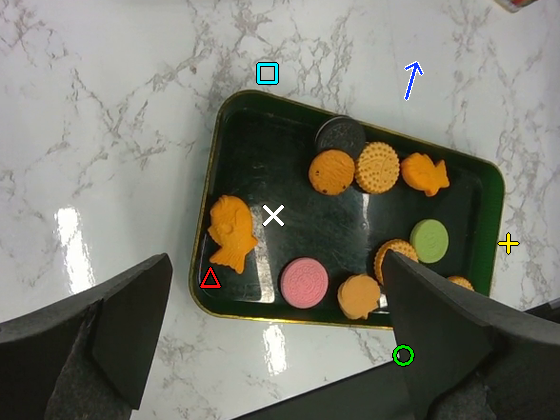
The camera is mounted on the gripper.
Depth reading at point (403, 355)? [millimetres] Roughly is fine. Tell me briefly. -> In this image, the depth of point (403, 355) is roughly 124 millimetres.
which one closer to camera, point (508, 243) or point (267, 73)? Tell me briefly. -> In the comparison between point (508, 243) and point (267, 73), the closer to the camera is point (267, 73).
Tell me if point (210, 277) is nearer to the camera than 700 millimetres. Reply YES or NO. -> YES
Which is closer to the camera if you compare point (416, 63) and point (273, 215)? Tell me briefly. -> The nearer to the camera, of point (416, 63) and point (273, 215), is point (273, 215).
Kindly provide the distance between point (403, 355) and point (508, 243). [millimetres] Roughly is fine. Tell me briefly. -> distance from point (403, 355) to point (508, 243) is roughly 383 millimetres
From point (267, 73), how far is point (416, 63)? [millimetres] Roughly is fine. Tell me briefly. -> Point (416, 63) lies at a distance from point (267, 73) of about 165 millimetres.
